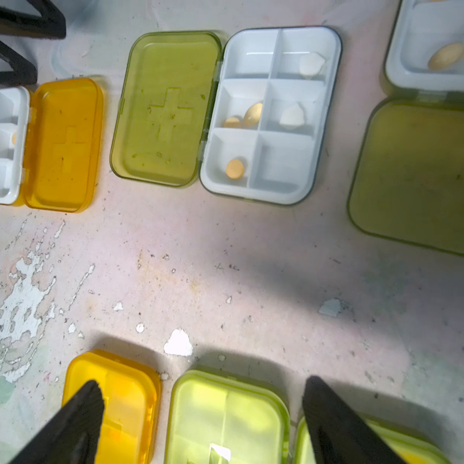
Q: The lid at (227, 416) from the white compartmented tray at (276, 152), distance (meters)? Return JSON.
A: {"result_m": 0.147}
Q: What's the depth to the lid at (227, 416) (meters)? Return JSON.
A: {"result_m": 0.151}
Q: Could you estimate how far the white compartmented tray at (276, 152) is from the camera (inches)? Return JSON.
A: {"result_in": 6.1}
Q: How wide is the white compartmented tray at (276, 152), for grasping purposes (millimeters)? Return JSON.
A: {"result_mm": 66}
